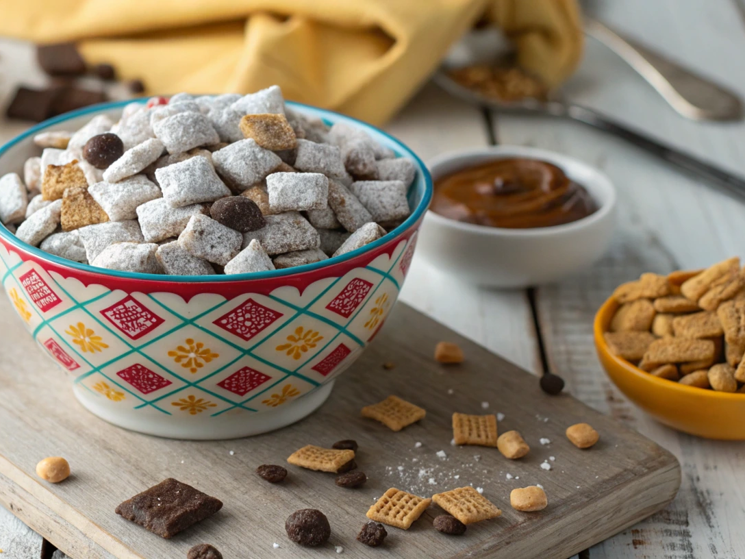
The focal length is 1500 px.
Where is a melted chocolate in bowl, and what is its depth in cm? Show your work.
Position in the image: (511, 196)
Endpoints: (435, 192), (596, 203)
Apparent size = sqrt((596 - 435)^2 + (203 - 192)^2) = 161 px
Real size: about 7.9 cm
Depth = focal length * real size / apparent size = 1500 * 7.9 / 161 = 73.6 cm
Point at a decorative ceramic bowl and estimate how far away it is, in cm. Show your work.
Position in the image: (201, 318)
Endpoints: (10, 302), (380, 326)
Apparent size = sqrt((380 - 10)^2 + (326 - 302)^2) = 371 px
Real size: about 13.9 cm
Depth = focal length * real size / apparent size = 1500 * 13.9 / 371 = 56.2 cm
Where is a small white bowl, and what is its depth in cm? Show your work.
Position in the image: (519, 245)
Endpoints: (418, 243), (614, 218)
Apparent size = sqrt((614 - 418)^2 + (243 - 218)^2) = 198 px
Real size: about 9.5 cm
Depth = focal length * real size / apparent size = 1500 * 9.5 / 198 = 72.0 cm
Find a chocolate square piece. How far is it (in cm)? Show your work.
Position in the image: (168, 507)
Endpoints: (115, 512), (221, 503)
Apparent size = sqrt((221 - 115)^2 + (512 - 503)^2) = 106 px
Real size: about 3.9 cm
Depth = focal length * real size / apparent size = 1500 * 3.9 / 106 = 55.2 cm
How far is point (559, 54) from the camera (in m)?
0.94
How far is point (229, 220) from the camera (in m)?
0.55
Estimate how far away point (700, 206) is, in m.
0.82
